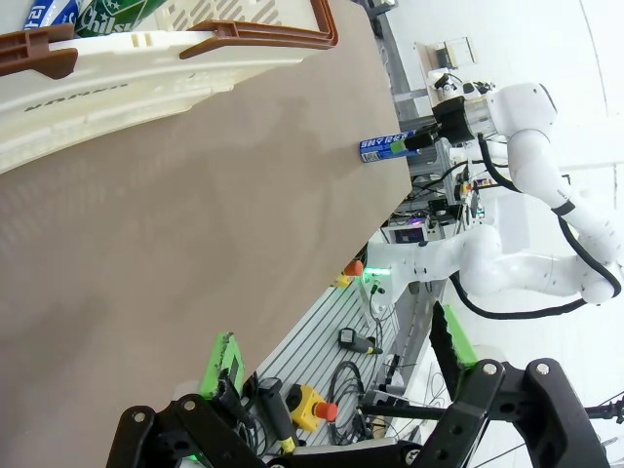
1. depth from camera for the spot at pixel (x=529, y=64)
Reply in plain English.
The spot at pixel (x=529, y=64) is at a depth of 282.3 cm.
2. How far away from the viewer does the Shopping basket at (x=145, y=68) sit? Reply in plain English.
Relative to the camera, the Shopping basket at (x=145, y=68) sits at a depth of 15.7 cm.
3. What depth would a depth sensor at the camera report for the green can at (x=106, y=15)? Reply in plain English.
The camera is separated from the green can at (x=106, y=15) by 21.0 cm.
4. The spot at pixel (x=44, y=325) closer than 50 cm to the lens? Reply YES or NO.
YES
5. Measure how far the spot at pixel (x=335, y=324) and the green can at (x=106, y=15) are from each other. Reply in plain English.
A straight line from the spot at pixel (x=335, y=324) to the green can at (x=106, y=15) would be 82.2 cm long.
